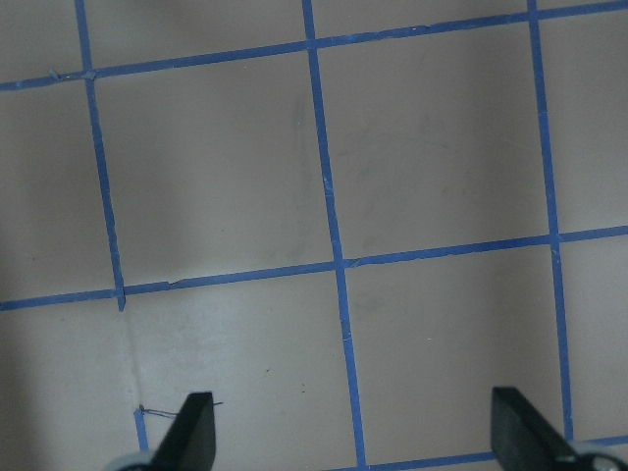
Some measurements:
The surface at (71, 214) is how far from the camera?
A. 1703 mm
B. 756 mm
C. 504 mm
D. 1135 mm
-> C
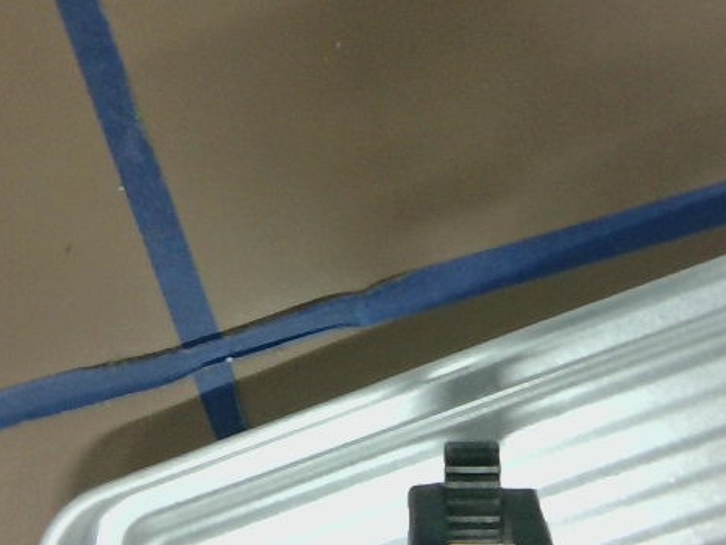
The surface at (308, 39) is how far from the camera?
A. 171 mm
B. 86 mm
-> A
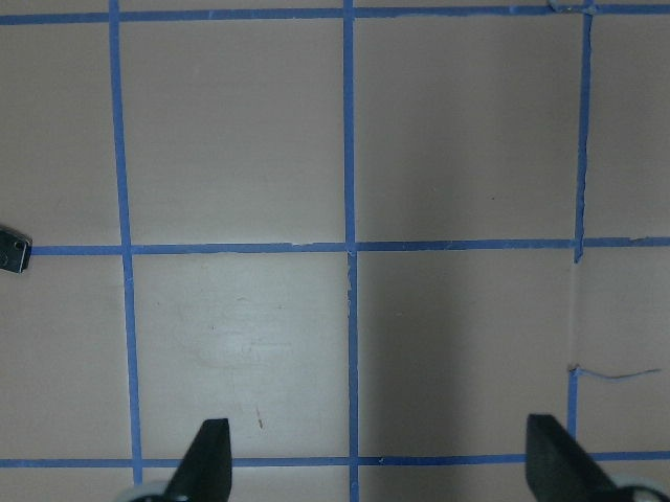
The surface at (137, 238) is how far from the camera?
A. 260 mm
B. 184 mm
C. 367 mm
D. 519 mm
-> D
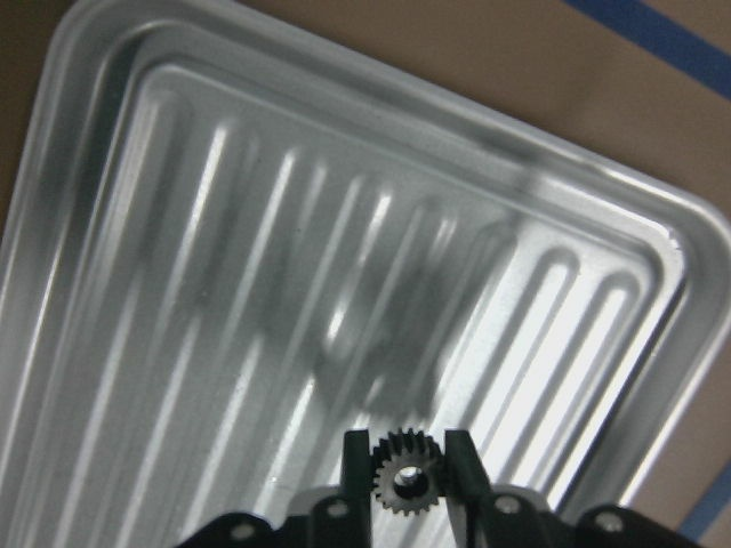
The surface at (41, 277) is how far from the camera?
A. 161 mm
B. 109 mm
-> A
